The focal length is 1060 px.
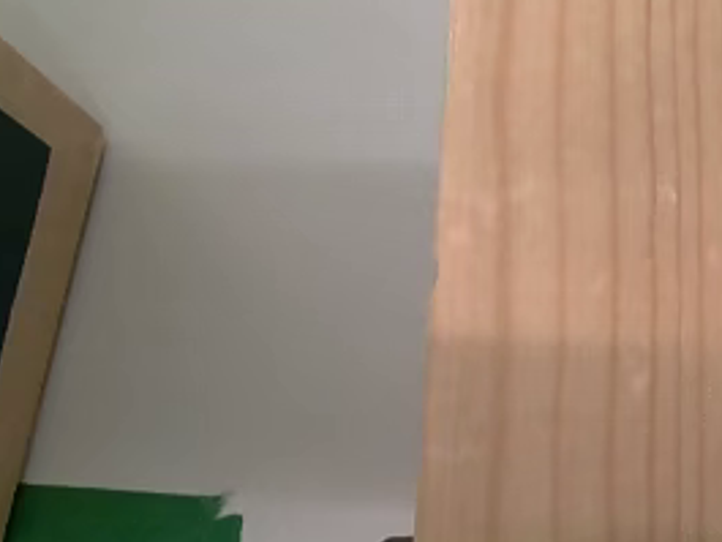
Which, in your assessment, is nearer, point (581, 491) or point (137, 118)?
point (581, 491)

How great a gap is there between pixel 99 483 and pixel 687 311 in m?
0.183

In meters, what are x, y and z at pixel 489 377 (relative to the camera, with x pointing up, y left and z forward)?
(-0.009, -0.011, 0.087)

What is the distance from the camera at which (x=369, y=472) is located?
0.221 meters

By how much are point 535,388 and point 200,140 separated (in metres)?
0.190

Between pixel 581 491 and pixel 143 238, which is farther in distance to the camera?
pixel 143 238

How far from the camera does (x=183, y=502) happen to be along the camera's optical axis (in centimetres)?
23.2

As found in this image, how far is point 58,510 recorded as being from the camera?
0.789 ft

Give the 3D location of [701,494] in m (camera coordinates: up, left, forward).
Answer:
(-0.018, -0.027, 0.079)

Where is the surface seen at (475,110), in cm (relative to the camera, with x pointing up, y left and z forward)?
(1.4, -1.0, 9.5)

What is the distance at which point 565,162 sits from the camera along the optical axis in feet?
0.297

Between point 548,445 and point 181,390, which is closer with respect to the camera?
point 548,445

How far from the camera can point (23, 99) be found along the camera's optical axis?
0.242m

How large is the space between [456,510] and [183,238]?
0.179m

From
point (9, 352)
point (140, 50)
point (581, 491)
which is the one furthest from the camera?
point (140, 50)

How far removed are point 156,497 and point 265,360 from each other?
0.038 m

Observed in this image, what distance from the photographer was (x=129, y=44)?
281 millimetres

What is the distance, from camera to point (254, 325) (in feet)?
0.791

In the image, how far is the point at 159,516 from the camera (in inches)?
9.15

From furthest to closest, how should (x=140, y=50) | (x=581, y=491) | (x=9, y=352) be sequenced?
1. (x=140, y=50)
2. (x=9, y=352)
3. (x=581, y=491)

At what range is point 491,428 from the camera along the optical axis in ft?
0.281
